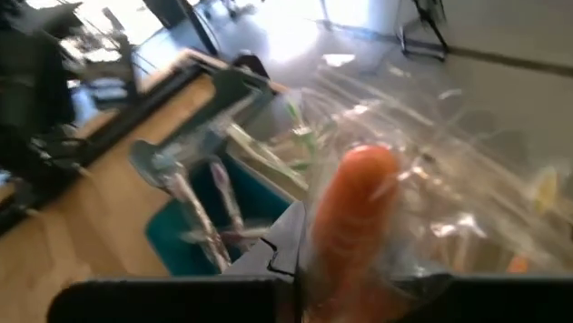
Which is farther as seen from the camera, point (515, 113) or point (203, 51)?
point (203, 51)

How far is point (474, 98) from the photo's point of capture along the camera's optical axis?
4.637ft

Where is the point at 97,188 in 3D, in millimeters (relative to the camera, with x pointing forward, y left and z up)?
(525, 335, -48)

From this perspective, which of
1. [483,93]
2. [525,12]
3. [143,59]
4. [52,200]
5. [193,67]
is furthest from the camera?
[143,59]

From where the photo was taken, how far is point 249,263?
0.202 feet

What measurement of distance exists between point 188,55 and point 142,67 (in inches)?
105.64

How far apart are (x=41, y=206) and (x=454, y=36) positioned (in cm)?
206.5

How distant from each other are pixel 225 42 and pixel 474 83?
7.052ft

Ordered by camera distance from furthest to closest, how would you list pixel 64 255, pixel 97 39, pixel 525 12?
1. pixel 525 12
2. pixel 64 255
3. pixel 97 39

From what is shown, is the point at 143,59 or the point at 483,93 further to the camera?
the point at 143,59

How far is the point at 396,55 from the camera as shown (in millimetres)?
1808

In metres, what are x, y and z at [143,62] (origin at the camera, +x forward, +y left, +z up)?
(3.063, 1.489, 1.029)

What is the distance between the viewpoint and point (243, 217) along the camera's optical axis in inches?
12.77

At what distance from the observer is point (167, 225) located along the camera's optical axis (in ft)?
1.145

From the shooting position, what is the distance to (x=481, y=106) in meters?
1.371

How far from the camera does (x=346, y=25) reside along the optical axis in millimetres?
2241

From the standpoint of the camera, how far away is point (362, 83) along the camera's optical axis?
68.78 inches

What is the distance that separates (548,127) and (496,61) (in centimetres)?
49.6

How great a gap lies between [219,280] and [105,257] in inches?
18.57

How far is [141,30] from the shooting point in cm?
327.0

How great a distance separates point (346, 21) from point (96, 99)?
7.764ft

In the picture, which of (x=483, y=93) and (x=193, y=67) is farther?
(x=483, y=93)

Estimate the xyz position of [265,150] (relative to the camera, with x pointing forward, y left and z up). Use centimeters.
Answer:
(34.1, 2.4, 1.3)
